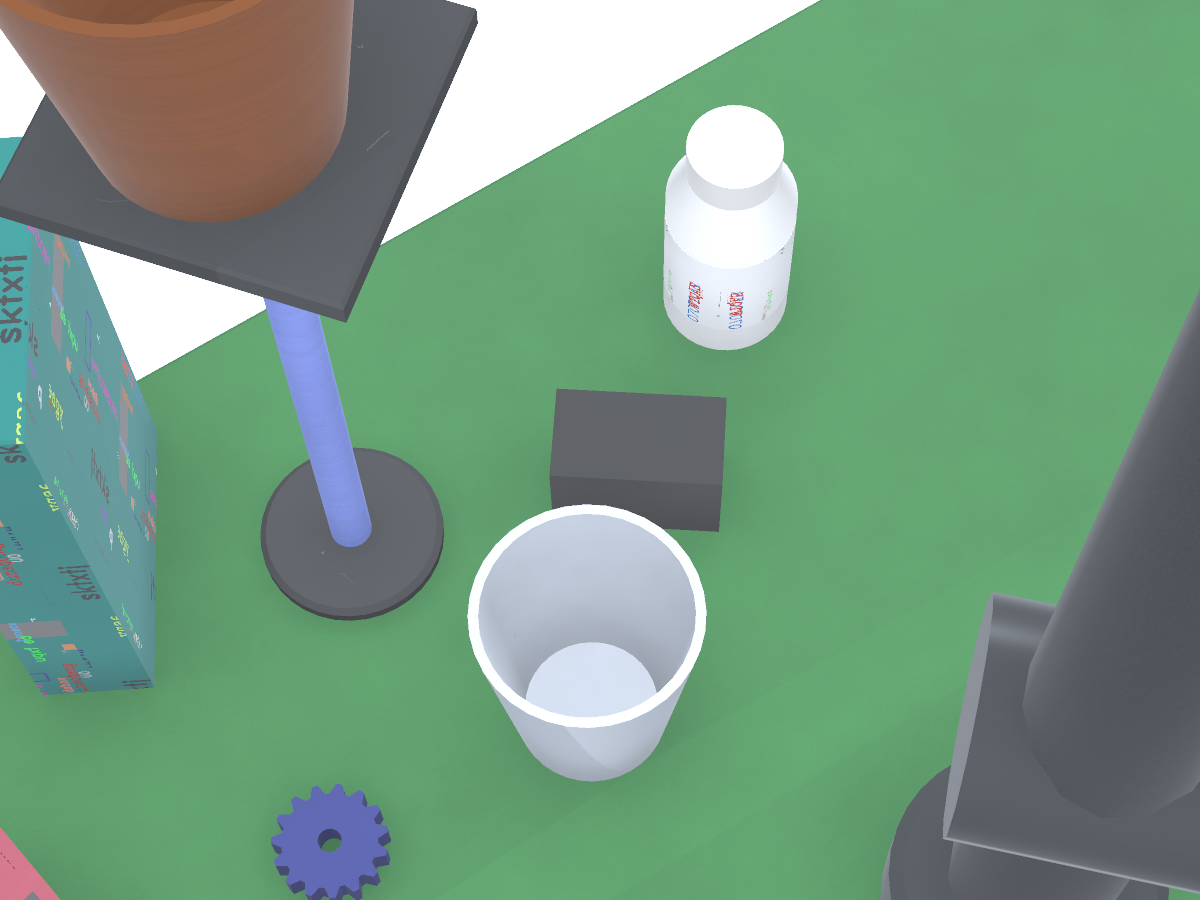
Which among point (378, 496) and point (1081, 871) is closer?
point (1081, 871)

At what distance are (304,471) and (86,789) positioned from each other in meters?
0.123

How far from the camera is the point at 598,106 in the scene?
1.690 metres

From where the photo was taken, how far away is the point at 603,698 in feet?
2.540

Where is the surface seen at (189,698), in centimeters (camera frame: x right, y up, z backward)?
(-13.0, -7.9, -78.0)

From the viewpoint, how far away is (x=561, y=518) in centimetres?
71.5

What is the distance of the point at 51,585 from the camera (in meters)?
0.700

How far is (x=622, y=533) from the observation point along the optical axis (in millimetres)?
721

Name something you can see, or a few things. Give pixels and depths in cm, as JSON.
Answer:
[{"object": "cup", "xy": [588, 635], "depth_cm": 77.8}, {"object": "block", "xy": [640, 455], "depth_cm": 77.3}]

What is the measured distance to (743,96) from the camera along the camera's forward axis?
0.873m

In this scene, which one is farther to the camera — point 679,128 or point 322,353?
point 679,128

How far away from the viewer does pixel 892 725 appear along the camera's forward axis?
77.3 cm

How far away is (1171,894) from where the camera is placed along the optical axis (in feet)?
2.459

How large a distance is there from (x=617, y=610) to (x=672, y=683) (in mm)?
72

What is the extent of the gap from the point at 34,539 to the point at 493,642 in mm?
138

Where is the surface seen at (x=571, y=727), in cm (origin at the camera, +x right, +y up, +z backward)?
(-0.8, -7.8, -68.8)

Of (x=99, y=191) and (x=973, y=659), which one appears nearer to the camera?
(x=99, y=191)

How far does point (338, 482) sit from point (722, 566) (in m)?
0.132
